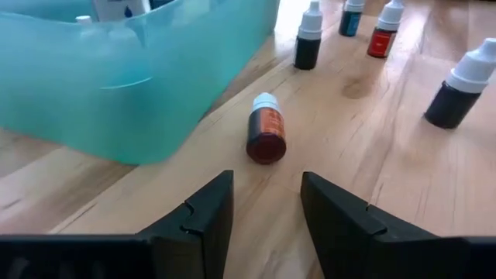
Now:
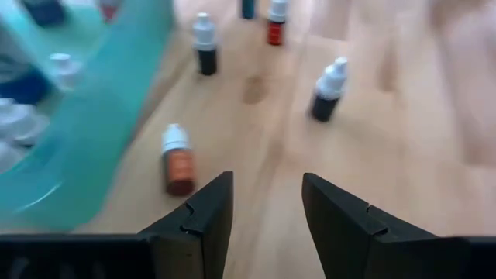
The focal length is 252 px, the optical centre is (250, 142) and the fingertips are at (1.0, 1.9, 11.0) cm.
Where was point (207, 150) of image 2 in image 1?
[297, 128]
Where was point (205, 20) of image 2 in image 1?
[316, 7]
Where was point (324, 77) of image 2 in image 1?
[463, 62]
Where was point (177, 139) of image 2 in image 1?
[270, 101]
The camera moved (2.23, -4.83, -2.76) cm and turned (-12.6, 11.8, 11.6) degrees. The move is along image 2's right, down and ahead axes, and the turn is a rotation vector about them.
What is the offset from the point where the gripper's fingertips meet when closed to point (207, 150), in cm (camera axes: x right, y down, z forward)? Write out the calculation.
Same point in image 1: (297, 128)
Lens distortion: small
Corrected for the turn = (297, 128) rotated by (12.6, -11.8, -11.6) degrees = (236, 67)
Parallax in y = 67 - 150 = -83 px
Pixels from centre = 67 - 142 = -75 px
Depth = (focal length * move down - pixels from centre * move ahead) / parallax = (252 * (-4.83) - (-75) * (-2.76)) / (-83) = (-1217.16 - 207) / (-83) = -1424.16 / (-83) = 17.2 cm
Right of the camera = (x - centre x) * depth / focal length = (207 - 250) * 17.2 / 252 = -2.9 cm
Down from the camera = (y - centre y) * depth / focal length = (150 - 142) * 17.2 / 252 = 0.5 cm
From the fingertips = (right, down, depth) - fingertips = (-2.9, 0.5, 17.2) - (1.0, 1.9, 11.0) = (-3.9, -1.4, 6.2) cm
Between the fingers? no
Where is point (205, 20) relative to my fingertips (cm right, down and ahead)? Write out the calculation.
Same point in image 1: (316, 7)
Lens distortion: small
Corrected for the turn = (316, 7) rotated by (12.6, -11.8, -11.6) degrees = (231, -78)
Parallax in y = -78 - 20 = -98 px
Pixels from centre = -78 - 142 = -220 px
Depth = (focal length * move down - pixels from centre * move ahead) / parallax = (252 * (-4.83) - (-220) * (-2.76)) / (-98) = (-1217.16 - 607.2) / (-98) = -1824.36 / (-98) = 18.6 cm
Right of the camera = (x - centre x) * depth / focal length = (205 - 250) * 18.6 / 252 = -3.3 cm
Down from the camera = (y - centre y) * depth / focal length = (20 - 142) * 18.6 / 252 = -9.0 cm
From the fingertips = (right, down, depth) - fingertips = (-3.3, -9.0, 18.6) - (1.0, 1.9, 11.0) = (-4.3, -10.9, 7.6) cm
Between the fingers? no
